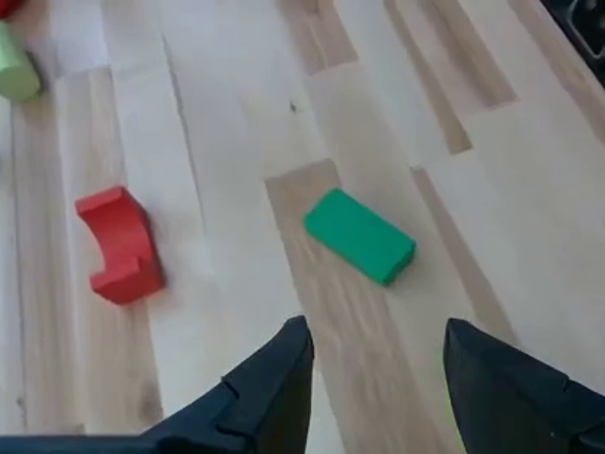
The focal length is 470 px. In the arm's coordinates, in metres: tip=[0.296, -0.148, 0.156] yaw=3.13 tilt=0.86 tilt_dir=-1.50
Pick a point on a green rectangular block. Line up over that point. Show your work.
Green rectangular block: pixel (360, 237)
Going straight down, the gripper lands at: (382, 440)
Error right in the picture ≈ -0.007 m
Error up in the picture ≈ 0.105 m
Picture right, in the arm's axes = (cos(yaw), sin(yaw)) = (cos(3.13), sin(3.13)) = (-1.000, 0.012)
Picture up, in the arm's axes = (-sin(yaw), cos(yaw)) = (-0.012, -1.000)
Move = error right × picture right + error up × picture up = -0.007 × (-1.000, 0.012) + 0.105 × (-0.012, -1.000) = (0.006, -0.105) m
New position = tip + move = (0.296, -0.148) + (0.006, -0.105) = (0.302, -0.253) m
Length of the move = √(0.006² + (-0.105)²) = 0.105 m
Lined up to begin with (within 0.02 m)? 0.105 ≥ 0.02, so no
